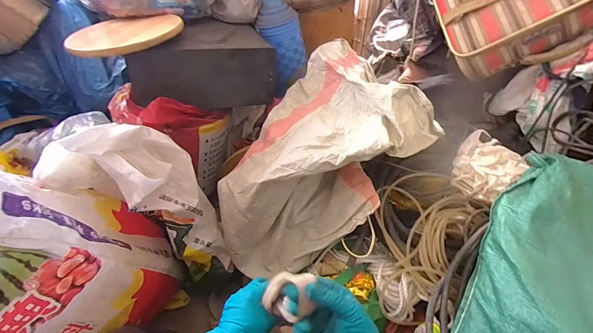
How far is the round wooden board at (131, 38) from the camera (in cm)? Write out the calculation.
Edges: (64, 43), (183, 29)
True span ~ 31.5 cm
Span in pixels = sqrt((183 - 64)**2 + (43 - 29)**2) = 120 px
Focal length ~ 300 px
Depth = focal length * true span / span in pixels = 300 * 31.5 / 120 = 78.8 cm
